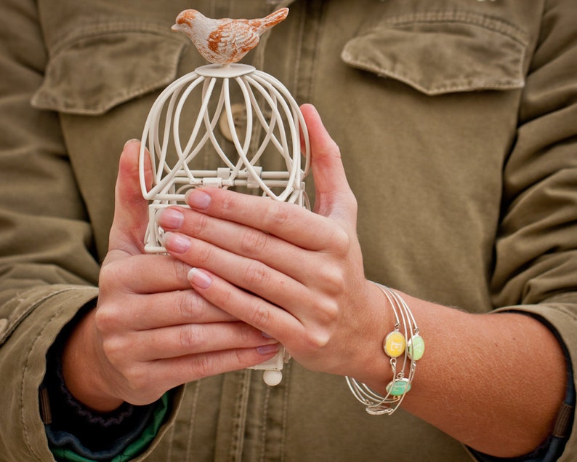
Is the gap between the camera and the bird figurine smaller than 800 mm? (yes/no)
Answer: yes
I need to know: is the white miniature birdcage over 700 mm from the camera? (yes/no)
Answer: no
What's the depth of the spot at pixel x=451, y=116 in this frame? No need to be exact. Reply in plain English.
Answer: The spot at pixel x=451, y=116 sits about 719 mm away.
